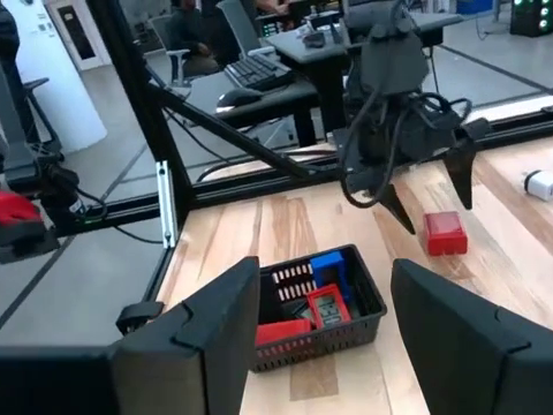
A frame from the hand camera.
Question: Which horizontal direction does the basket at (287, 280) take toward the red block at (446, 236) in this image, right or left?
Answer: right

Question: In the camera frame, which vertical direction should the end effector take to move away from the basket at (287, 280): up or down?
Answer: up

